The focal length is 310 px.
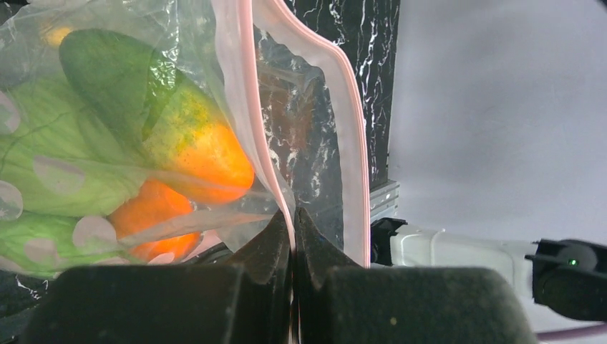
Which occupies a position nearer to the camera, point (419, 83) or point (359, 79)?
point (359, 79)

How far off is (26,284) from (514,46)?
2.694 ft

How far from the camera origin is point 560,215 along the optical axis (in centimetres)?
60.1

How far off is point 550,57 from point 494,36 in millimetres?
105

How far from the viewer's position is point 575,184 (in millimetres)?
578

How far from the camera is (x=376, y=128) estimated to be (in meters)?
0.695

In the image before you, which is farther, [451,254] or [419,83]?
[419,83]

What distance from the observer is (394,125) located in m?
0.789

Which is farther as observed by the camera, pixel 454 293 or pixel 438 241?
pixel 438 241

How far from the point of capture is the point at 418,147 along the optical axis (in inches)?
30.18

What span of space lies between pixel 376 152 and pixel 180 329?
2.365 feet

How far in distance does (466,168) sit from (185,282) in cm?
77.8

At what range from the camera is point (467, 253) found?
435 millimetres

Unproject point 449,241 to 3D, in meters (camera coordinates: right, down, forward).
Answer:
(0.225, 0.100, 0.459)

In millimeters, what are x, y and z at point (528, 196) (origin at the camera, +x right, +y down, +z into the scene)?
(476, 43, 631)

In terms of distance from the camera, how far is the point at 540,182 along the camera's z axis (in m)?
0.613

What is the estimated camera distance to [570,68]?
1.812 ft
